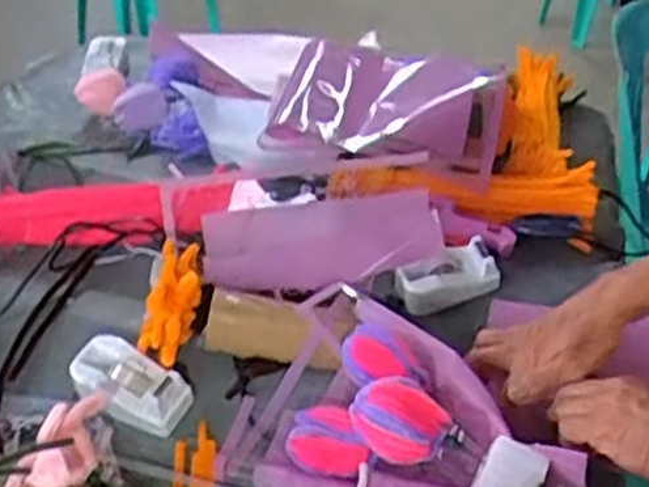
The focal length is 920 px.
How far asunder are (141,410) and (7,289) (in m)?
0.23

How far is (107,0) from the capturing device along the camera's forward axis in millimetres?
2780

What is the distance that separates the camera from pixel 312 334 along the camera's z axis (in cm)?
80.8

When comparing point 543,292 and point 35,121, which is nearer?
point 543,292

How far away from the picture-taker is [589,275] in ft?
3.08

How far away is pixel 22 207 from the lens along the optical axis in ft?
3.20

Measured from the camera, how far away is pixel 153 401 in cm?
77.3

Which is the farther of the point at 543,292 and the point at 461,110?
the point at 461,110

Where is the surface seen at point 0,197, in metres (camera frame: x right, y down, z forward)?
(-0.349, -0.050, 0.992)

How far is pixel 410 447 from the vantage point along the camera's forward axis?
0.70 m

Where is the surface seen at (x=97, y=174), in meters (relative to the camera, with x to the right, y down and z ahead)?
(-0.260, -0.079, 1.057)

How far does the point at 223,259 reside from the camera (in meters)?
0.90

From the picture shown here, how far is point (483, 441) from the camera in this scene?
2.429ft

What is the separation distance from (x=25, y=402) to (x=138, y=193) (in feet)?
0.81

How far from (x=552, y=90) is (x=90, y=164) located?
24.02 inches

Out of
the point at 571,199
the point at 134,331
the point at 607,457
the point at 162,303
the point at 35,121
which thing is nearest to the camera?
the point at 607,457

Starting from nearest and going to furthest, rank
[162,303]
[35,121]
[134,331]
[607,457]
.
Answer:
[607,457]
[162,303]
[134,331]
[35,121]

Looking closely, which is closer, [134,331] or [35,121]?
[134,331]

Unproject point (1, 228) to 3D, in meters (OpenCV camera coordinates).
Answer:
(-0.341, -0.016, 0.973)

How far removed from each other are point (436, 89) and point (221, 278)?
1.394 ft

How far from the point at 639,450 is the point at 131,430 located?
41.5 cm

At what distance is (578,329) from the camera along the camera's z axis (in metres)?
0.76

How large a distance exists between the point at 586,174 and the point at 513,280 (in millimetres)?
172
